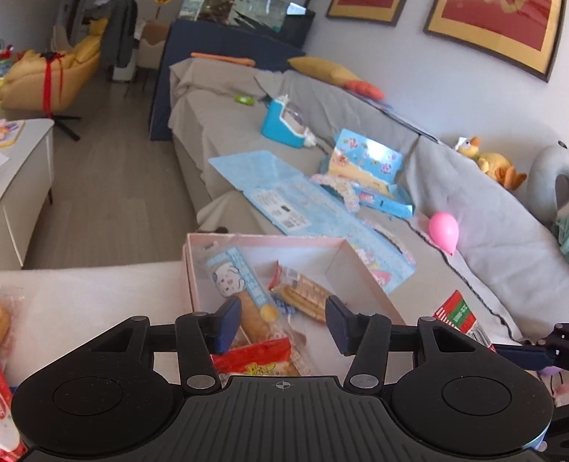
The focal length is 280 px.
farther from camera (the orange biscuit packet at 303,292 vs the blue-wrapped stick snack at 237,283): the orange biscuit packet
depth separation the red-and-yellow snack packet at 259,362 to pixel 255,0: 1.286 meters
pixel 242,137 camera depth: 0.966 meters
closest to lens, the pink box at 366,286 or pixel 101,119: the pink box at 366,286
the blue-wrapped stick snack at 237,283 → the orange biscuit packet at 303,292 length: 0.089 meters
